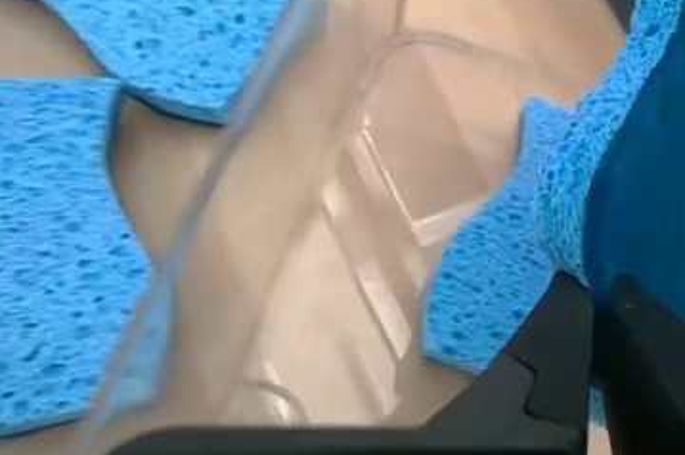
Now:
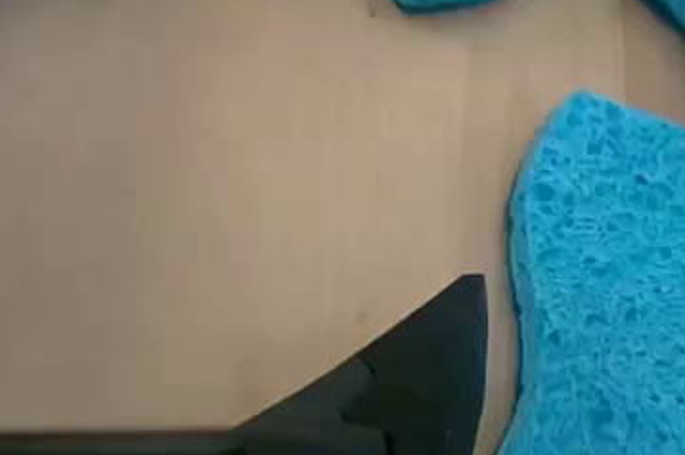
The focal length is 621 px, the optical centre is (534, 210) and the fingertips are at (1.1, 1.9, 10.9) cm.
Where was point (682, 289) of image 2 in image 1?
[34, 207]
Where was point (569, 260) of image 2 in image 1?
out of view
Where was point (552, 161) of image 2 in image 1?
out of view
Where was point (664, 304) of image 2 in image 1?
[16, 225]
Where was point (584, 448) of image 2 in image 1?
out of view
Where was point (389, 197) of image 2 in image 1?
out of view
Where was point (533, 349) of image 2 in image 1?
out of view
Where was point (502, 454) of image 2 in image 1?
out of view
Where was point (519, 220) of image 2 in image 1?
out of view
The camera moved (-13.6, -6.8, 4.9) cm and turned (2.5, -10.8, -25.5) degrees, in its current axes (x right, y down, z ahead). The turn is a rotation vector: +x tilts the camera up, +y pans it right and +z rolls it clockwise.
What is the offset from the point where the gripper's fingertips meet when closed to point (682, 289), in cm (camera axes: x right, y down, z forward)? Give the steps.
Same point in image 1: (34, 207)
Lens distortion: small
Corrected for the turn = (34, 207) rotated by (-2.5, 10.8, 25.5) degrees = (239, 66)
Shift in x = 239 - 682 = -443 px
Pixels from centre = 239 - 534 = -295 px
Depth = (focal length · move right - pixels from centre · move ahead) / shift = (621 · (-13.6) - (-295) · 4.9) / (-443) = (-8445.6 - (-1445.5)) / (-443) = -7000.1 / (-443) = 15.8 cm
Right of the camera = (x - centre x) · depth / focal length = (682 - 534) · 15.8 / 621 = 3.8 cm
Down from the camera = (y - centre y) · depth / focal length = (289 - 210) · 15.8 / 621 = 2.0 cm
Offset = (right, down, depth) - fingertips = (3.8, 2.0, 15.8) - (1.1, 1.9, 10.9) = (2.7, 0.1, 4.9) cm
Between the fingers? no
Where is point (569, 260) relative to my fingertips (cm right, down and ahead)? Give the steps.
Same point in image 1: out of view, so can't triangulate
Estimated depth ≈ 14.9 cm
Right of the camera = (x - centre x) · depth / focal length = (569 - 534) · 14.9 / 621 = 0.8 cm
Down from the camera = (y - centre y) · depth / focal length = (260 - 210) · 14.9 / 621 = 1.2 cm
Offset = (right, down, depth) - fingertips = (0.8, 1.2, 14.9) - (1.1, 1.9, 10.9) = (-0.3, -0.7, 4.0) cm
Between the fingers? no
